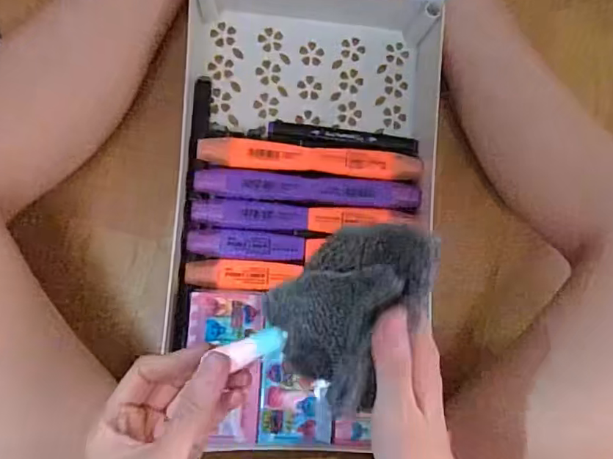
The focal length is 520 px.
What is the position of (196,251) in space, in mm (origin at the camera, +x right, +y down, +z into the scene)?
(-97, 19, 463)

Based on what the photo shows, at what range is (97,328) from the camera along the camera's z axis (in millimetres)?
484

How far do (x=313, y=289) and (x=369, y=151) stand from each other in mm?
212

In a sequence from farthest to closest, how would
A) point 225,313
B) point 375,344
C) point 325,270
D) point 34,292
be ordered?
1. point 225,313
2. point 34,292
3. point 325,270
4. point 375,344

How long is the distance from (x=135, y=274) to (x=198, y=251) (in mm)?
78

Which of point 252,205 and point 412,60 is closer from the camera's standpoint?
point 252,205

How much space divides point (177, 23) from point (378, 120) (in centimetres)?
20.9

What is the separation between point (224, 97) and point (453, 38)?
21.9cm

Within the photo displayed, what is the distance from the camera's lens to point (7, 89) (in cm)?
38.5

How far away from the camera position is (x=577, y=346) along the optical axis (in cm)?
45.3

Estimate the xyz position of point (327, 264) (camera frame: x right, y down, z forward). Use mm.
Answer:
(12, 20, 298)

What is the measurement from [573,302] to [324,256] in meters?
0.27

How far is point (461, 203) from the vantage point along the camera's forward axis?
519 mm

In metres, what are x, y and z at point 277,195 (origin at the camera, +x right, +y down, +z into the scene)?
(-0.027, -0.031, 0.475)

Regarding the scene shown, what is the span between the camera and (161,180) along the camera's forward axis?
498mm

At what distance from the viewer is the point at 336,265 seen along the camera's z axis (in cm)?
29.4

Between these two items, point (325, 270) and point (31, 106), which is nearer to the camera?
point (325, 270)

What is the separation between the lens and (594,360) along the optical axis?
0.45m

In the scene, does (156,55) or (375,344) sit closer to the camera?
(375,344)

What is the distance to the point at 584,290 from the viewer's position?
0.45 m

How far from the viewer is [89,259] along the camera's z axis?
1.578 ft

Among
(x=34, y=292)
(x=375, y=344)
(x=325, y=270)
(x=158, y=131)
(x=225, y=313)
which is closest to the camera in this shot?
(x=375, y=344)

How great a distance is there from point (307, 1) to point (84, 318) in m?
0.37
